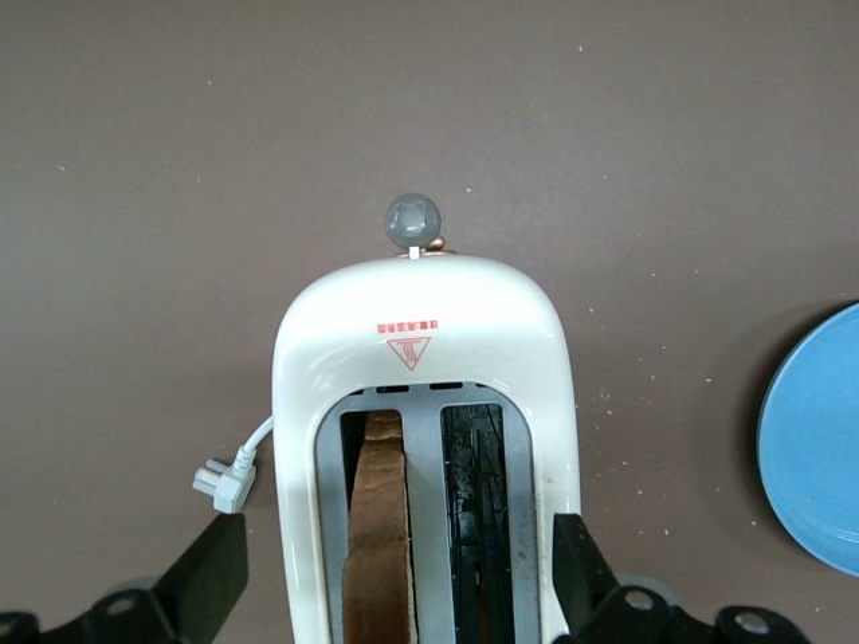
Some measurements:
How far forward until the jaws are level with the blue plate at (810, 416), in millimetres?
Approx. 196 millimetres.

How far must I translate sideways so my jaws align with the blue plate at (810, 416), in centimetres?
27.3 centimetres right, approximately.

